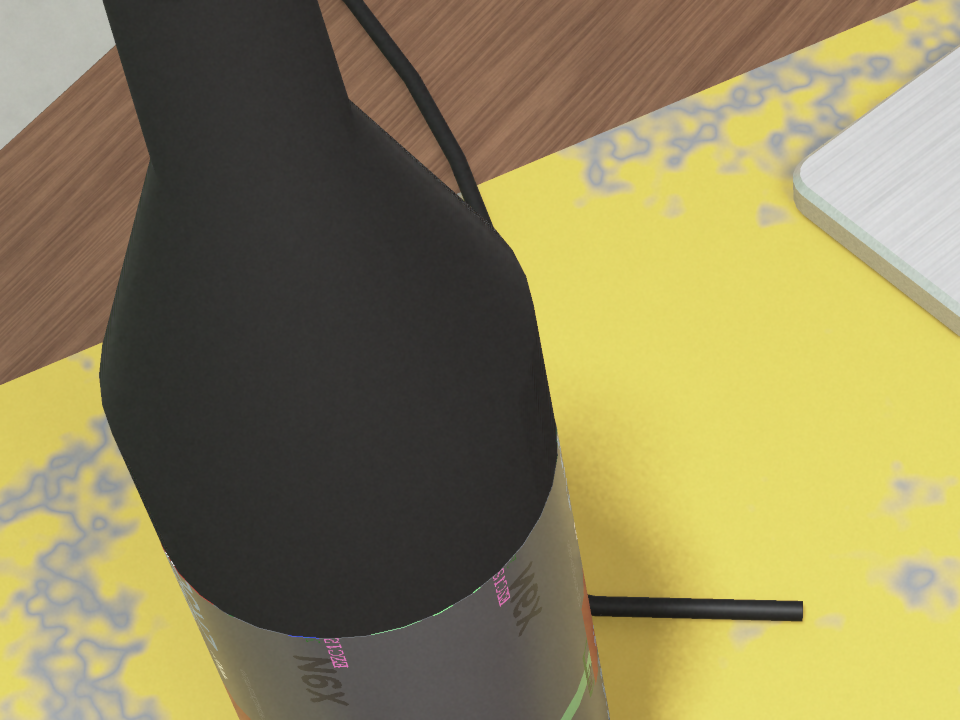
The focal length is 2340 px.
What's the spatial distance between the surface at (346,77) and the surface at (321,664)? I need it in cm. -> 31.6
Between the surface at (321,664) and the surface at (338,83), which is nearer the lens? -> surface at (338,83)
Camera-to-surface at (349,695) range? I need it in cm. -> 42.4
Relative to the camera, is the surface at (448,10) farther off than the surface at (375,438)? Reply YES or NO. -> YES
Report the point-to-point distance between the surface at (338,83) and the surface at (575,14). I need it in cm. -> 36.2
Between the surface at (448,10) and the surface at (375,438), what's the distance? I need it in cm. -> 35.9
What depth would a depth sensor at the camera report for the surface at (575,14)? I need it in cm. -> 70.4
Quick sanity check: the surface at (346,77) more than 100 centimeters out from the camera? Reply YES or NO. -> NO
